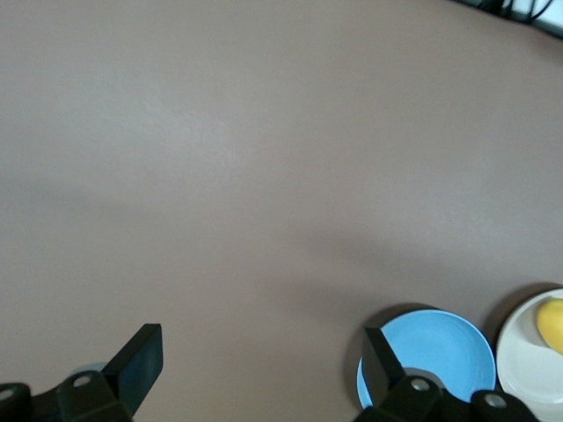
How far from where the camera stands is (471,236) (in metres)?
0.489

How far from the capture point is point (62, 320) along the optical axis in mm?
480

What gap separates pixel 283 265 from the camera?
19.04 inches

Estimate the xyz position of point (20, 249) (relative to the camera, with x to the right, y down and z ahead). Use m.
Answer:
(-0.368, 0.048, 0.471)

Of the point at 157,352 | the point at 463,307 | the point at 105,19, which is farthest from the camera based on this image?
the point at 463,307

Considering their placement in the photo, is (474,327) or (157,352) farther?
(474,327)

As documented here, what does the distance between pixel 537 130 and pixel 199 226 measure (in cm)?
49.8

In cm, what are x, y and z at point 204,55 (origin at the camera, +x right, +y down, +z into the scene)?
(-10.8, -21.5, 45.9)

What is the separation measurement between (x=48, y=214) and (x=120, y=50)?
9.65 inches

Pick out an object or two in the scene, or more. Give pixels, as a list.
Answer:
- lemon (553,324)

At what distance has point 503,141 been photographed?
48.0 centimetres

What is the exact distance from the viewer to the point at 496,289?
19.52 inches

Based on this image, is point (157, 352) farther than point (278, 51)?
No

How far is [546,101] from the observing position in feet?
1.569

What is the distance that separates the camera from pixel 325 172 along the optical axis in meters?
0.476

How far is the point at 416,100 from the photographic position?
1.549ft

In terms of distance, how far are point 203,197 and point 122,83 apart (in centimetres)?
18.7

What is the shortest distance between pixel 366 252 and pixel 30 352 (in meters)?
0.501
